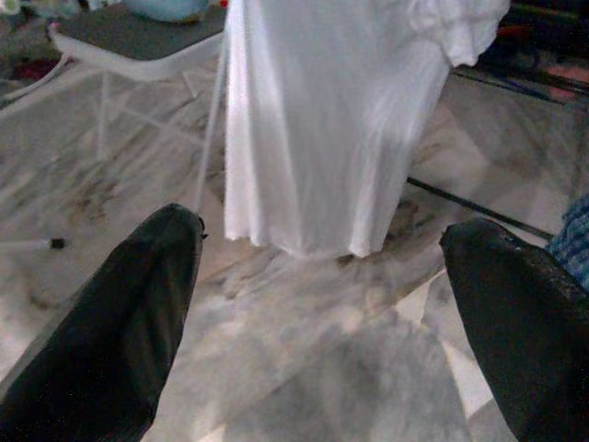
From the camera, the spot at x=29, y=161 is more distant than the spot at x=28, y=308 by 0.30 m.
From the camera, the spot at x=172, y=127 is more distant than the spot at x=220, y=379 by 0.48 m.
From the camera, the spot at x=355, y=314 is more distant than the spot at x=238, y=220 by 0.22 m.
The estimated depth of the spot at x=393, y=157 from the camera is 0.62 m.
